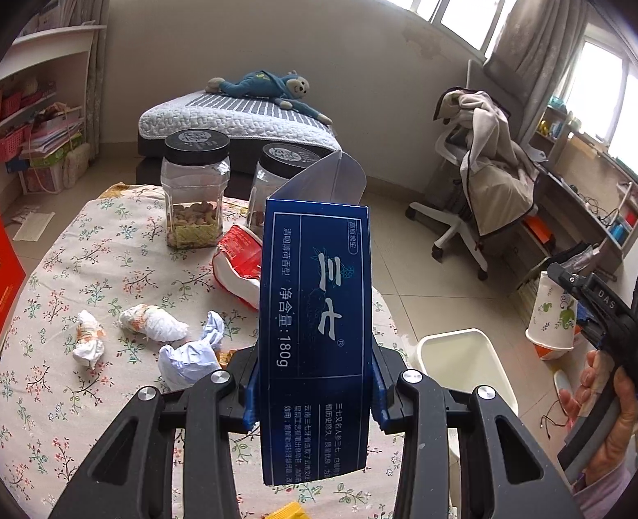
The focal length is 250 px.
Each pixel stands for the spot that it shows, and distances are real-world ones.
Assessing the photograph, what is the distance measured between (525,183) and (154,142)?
1372mm

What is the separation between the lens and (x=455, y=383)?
0.471 m

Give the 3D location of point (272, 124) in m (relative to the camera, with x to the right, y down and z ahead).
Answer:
(-0.115, -0.339, 0.560)

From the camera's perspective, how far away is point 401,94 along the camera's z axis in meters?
1.031

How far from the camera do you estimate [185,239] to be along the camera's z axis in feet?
1.133

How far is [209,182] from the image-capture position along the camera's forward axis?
301 millimetres

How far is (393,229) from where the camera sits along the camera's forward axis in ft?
3.850

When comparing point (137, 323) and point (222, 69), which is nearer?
point (137, 323)

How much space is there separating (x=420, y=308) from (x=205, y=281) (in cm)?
74.5

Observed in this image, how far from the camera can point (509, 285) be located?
4.115ft

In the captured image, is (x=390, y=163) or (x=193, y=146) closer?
(x=193, y=146)

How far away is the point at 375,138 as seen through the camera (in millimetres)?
1199

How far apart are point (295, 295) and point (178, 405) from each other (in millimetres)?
56

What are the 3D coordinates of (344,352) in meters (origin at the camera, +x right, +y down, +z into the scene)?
(0.009, 0.032, 0.083)

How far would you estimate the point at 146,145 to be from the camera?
503 mm

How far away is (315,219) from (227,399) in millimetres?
69

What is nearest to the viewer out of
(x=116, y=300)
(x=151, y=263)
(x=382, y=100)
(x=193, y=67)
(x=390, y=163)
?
(x=116, y=300)

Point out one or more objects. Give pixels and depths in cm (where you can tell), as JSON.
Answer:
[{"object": "red-and-white wrapper", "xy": [236, 262], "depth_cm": 31.3}, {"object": "draped office chair", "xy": [477, 180], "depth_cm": 80.9}, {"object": "red box", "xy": [6, 283]}, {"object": "dark blue toothpaste box", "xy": [317, 303], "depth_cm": 8.5}, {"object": "cup", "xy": [551, 316]}, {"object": "yellow packet", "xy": [289, 517]}]
